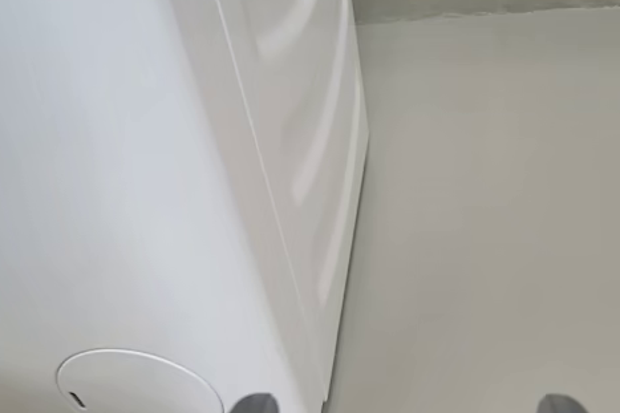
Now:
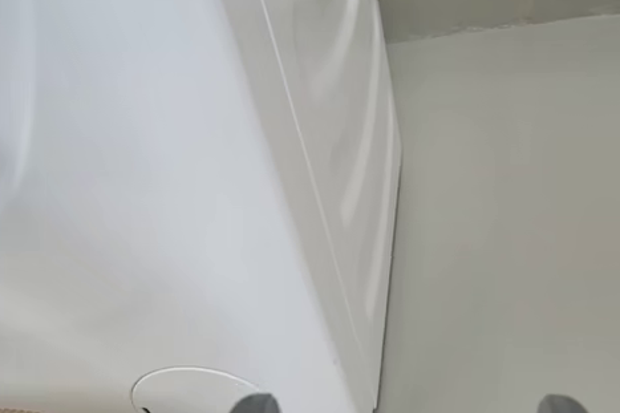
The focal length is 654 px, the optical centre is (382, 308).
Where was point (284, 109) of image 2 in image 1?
[225, 65]
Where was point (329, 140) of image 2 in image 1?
[282, 109]
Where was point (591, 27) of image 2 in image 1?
[569, 20]
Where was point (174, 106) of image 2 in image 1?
[94, 52]
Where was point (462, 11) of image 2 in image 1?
out of view
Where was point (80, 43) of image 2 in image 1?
out of view
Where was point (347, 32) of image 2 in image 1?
out of view
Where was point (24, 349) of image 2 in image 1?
out of view
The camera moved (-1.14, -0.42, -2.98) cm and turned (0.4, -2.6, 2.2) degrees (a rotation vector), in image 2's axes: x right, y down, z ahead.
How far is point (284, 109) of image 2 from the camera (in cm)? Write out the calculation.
In image 1: (225, 65)
Lens distortion: small
Without the rotation = (225, 65) rotated by (-0.4, 2.6, -2.2) degrees = (247, 78)
Shift in x = 247 - 284 = -37 px
Pixels from centre = 247 - 382 = -135 px
Depth = (focal length · move right - pixels from centre · move ahead) / shift = (654 · (-1.14) - (-135) · (-2.98)) / (-37) = (-745.56 - 402.3) / (-37) = -1147.86 / (-37) = 31.0 cm
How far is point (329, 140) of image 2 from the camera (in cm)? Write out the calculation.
In image 1: (282, 109)
Lens distortion: small
Without the rotation = (282, 109) rotated by (-0.4, 2.6, -2.2) degrees = (305, 119)
Shift in x = 305 - 329 = -24 px
Pixels from centre = 305 - 382 = -77 px
Depth = (focal length · move right - pixels from centre · move ahead) / shift = (654 · (-1.14) - (-77) · (-2.98)) / (-24) = (-745.56 - 229.46) / (-24) = -975.02 / (-24) = 40.6 cm
